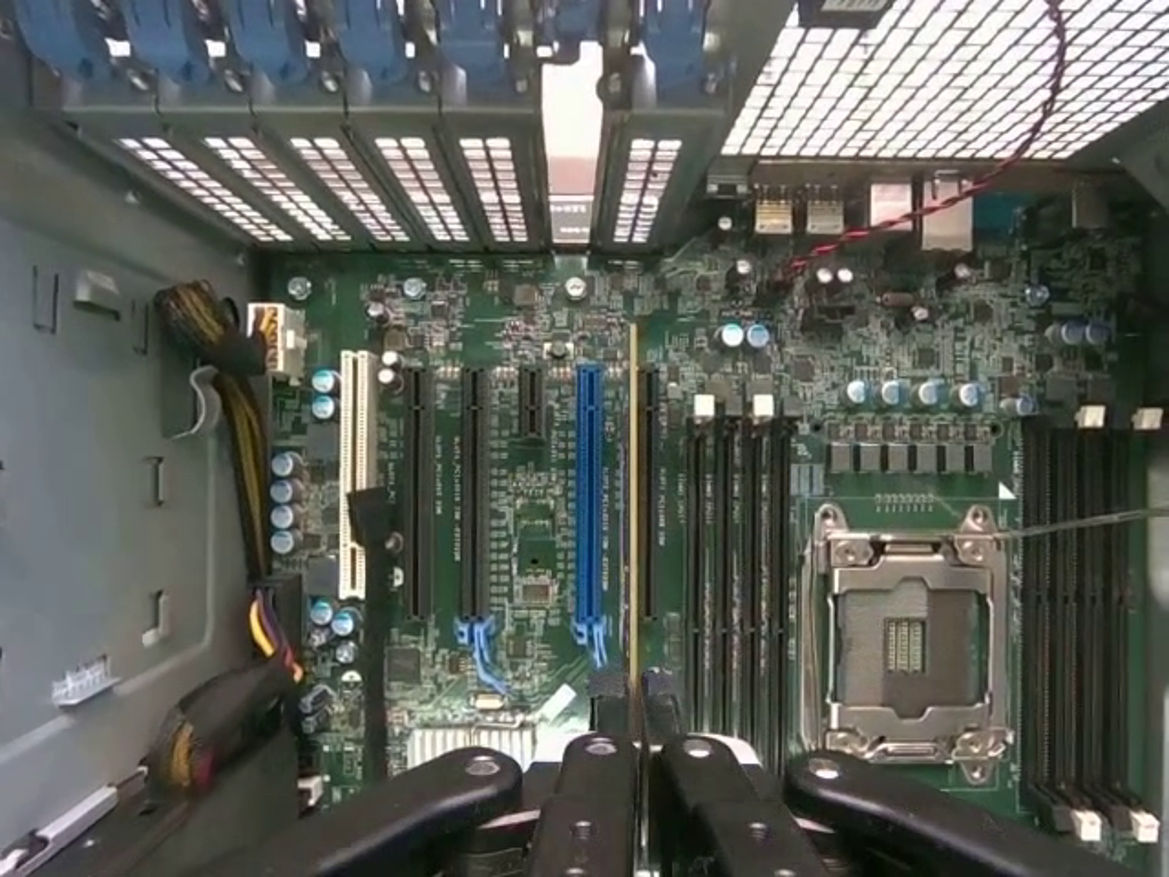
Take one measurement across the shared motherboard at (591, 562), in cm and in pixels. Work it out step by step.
Real span ≈ 30.1 cm
Endpoints: (304, 580), (1123, 529)
Apparent span = √((1123 − 304)² + (580 − 529)²) = 821 px
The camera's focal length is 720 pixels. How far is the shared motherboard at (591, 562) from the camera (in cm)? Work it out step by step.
Distance from the camera = focal length × real span ÷ apparent span = 720 × 30.1 ÷ 821 = 26.4 cm
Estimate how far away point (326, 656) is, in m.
0.262
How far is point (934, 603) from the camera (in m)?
0.263
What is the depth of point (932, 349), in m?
0.265
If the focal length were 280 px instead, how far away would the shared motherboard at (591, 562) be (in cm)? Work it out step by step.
Distance from the camera = focal length × real span ÷ apparent span = 280 × 30.1 ÷ 821 = 10.3 cm
